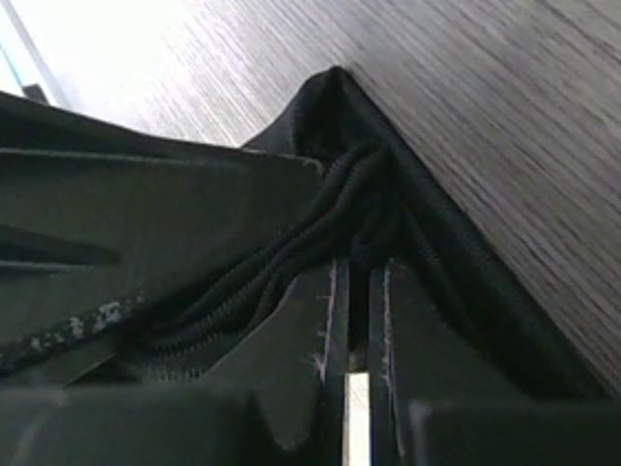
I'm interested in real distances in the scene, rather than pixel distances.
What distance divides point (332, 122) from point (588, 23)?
66 mm

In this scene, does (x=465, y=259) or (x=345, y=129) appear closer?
(x=465, y=259)

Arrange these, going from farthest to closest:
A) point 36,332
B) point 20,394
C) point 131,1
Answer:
point 131,1
point 36,332
point 20,394

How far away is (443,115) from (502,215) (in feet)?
0.06

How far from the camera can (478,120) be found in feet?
0.39

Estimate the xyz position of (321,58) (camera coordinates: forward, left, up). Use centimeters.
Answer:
(15.6, -0.2, 3.2)

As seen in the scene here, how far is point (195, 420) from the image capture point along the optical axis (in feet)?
0.12

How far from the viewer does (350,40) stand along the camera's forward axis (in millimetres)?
142

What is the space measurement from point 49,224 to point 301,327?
0.05 metres

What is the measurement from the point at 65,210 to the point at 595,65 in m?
0.08

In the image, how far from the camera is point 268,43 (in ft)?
0.58

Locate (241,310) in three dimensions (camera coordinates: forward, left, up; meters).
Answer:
(0.134, 0.010, -0.012)

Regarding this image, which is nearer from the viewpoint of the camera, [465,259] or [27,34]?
[465,259]

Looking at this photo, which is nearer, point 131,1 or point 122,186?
point 122,186

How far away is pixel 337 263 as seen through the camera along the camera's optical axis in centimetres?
13.2

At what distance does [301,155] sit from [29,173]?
0.04 metres

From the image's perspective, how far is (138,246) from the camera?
13.0 centimetres

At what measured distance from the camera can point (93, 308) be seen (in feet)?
0.40

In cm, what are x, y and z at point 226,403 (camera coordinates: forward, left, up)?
(3.9, 0.4, -0.7)

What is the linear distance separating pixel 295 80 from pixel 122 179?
0.05 metres

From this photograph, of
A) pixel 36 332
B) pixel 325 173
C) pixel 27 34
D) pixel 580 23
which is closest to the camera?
pixel 580 23

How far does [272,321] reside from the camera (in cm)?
10.7

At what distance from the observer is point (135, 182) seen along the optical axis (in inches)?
5.40
